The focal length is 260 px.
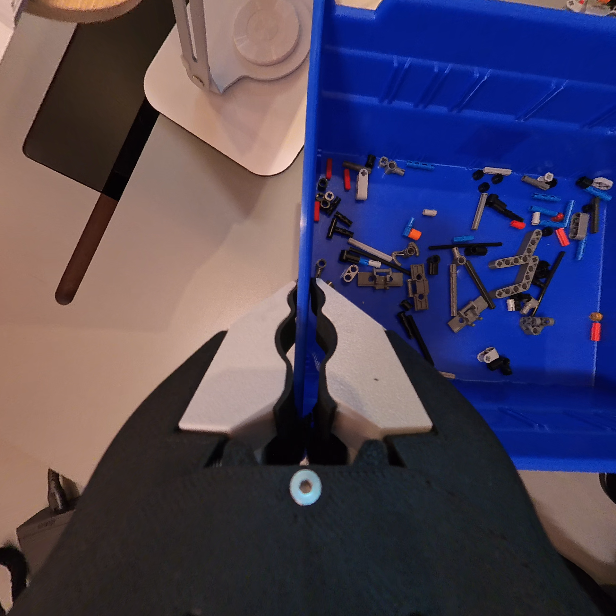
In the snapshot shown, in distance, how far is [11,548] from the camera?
0.880 feet

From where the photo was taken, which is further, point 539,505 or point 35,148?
point 35,148

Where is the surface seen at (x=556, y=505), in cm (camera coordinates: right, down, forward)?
(22.6, 18.0, 23.6)

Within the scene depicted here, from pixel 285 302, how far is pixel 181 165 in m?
0.228

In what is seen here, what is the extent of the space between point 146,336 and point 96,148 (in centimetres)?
19.4

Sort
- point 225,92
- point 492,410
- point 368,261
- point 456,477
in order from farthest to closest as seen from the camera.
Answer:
point 225,92
point 368,261
point 492,410
point 456,477

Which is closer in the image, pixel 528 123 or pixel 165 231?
pixel 528 123

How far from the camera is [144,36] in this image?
0.254 metres

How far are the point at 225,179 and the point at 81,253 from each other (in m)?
0.162

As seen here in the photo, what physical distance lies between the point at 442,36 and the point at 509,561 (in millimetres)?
204

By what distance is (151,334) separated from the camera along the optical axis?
254 millimetres

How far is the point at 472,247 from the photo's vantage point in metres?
0.227

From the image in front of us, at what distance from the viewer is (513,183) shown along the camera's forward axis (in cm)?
23.0

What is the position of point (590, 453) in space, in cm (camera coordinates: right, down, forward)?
(14.2, 7.4, 13.0)

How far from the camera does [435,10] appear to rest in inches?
4.79

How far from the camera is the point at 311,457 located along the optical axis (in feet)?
0.409

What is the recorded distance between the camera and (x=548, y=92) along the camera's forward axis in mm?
158
